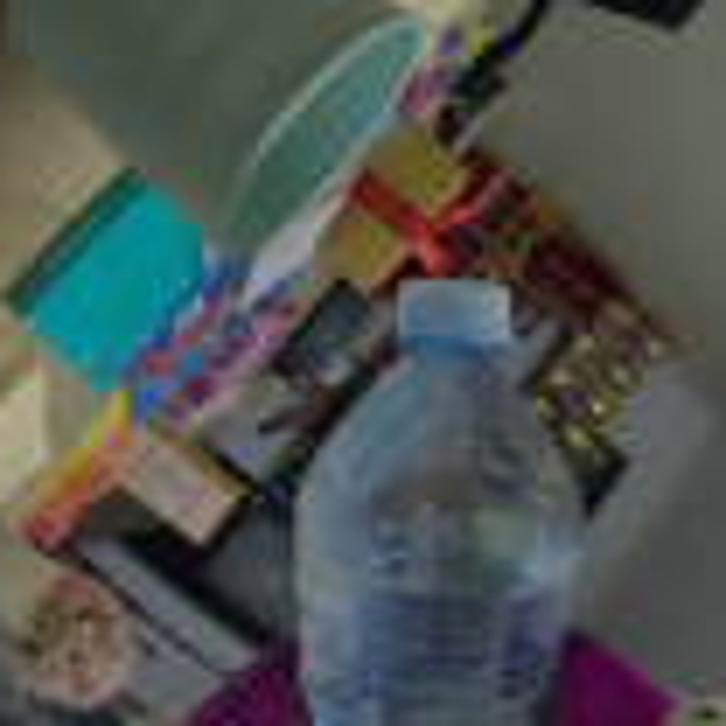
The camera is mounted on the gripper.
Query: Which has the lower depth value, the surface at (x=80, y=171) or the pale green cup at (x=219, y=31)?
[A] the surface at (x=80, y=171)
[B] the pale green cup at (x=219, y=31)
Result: B
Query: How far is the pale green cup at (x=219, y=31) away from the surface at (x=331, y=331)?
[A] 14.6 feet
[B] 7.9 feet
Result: B
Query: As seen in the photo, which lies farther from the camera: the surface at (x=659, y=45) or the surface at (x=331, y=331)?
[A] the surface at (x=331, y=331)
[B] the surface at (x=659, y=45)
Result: A
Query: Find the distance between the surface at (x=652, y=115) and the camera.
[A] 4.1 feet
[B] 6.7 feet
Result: B
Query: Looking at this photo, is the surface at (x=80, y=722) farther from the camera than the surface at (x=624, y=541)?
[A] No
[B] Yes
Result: A
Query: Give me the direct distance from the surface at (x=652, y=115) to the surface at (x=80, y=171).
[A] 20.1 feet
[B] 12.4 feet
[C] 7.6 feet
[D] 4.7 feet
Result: C
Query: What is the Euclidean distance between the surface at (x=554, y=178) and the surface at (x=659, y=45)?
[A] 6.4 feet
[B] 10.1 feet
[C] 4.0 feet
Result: C
